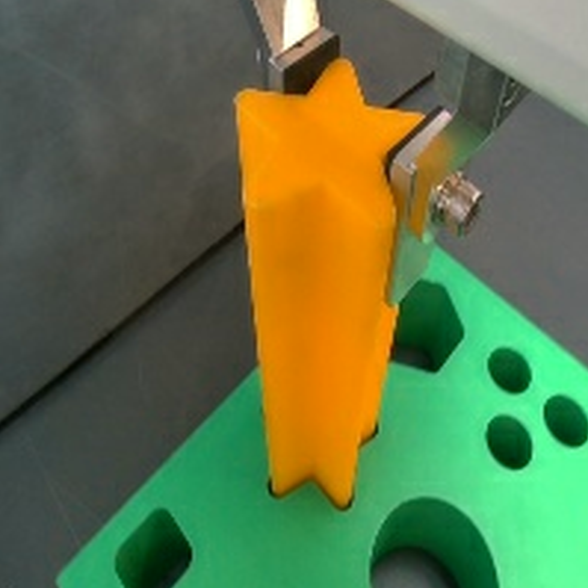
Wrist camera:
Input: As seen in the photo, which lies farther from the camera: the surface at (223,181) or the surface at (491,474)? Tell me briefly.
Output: The surface at (223,181) is the farther one.
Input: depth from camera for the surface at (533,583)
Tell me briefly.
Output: I'd estimate 7.0 inches.
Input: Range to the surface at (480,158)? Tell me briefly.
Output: Close to 15.6 inches.
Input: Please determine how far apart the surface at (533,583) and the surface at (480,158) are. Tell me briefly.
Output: The distance is about 11.3 inches.
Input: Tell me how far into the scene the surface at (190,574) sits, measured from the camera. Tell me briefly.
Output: 7.4 inches from the camera.
